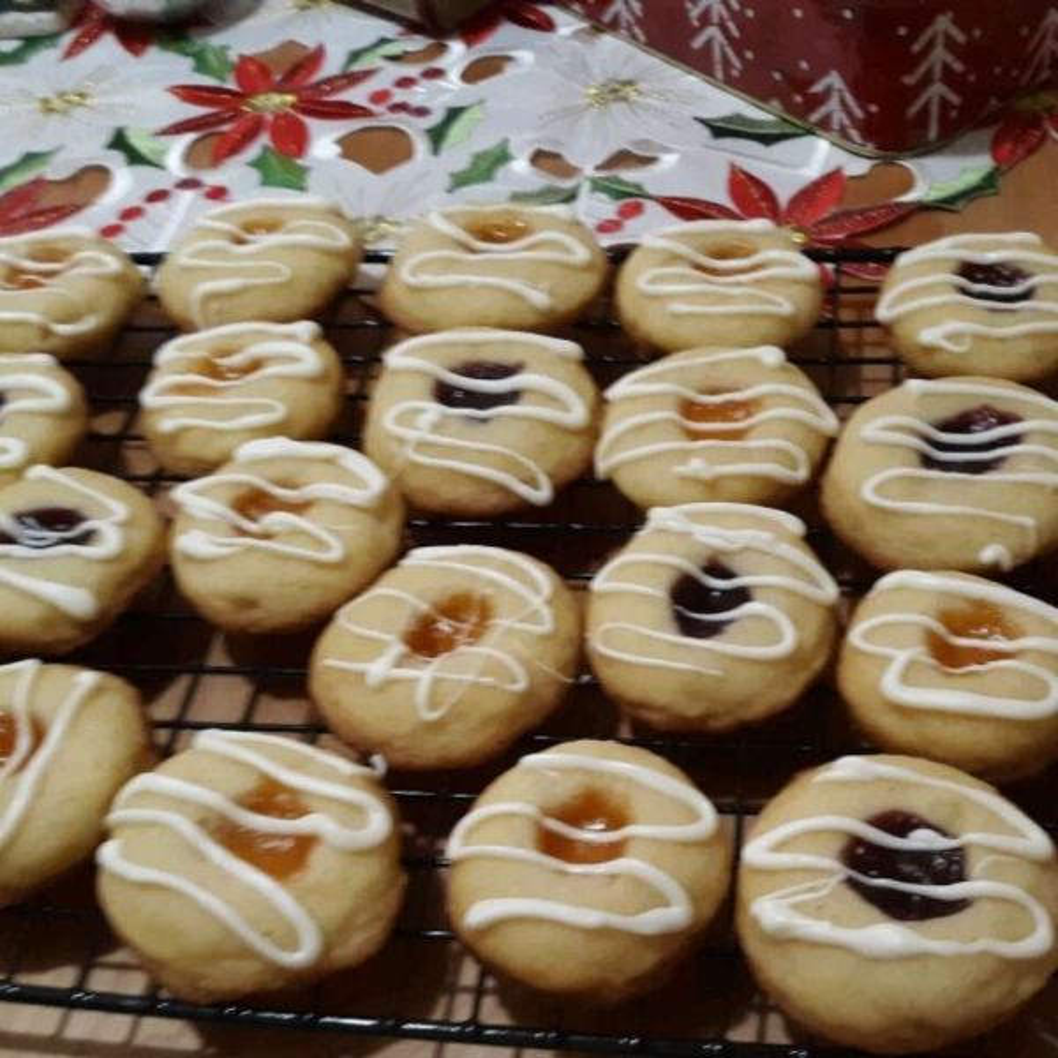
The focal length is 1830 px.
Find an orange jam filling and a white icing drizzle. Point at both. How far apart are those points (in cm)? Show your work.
Orange jam filling: pixel (261, 841), depth ≈ 32.9 cm
White icing drizzle: pixel (258, 822), depth ≈ 32.9 cm
Gap in the image plane ≈ 0.4 cm
Depth gap = 32.9 - 32.9 = 0.0 cm
Straight-line distance = √(gap in the image plane² + depth gap²) = √(0.4² + 0.0²) = 0.4 cm
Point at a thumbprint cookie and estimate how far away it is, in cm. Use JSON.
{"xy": [251, 864], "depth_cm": 32.4}
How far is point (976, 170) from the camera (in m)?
0.450
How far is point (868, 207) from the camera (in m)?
0.445
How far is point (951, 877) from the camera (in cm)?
31.2
